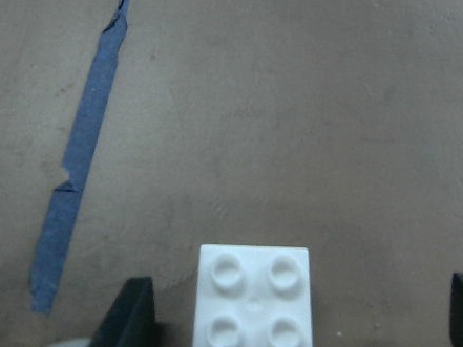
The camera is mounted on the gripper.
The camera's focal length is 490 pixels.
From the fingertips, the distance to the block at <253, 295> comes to 3 cm.
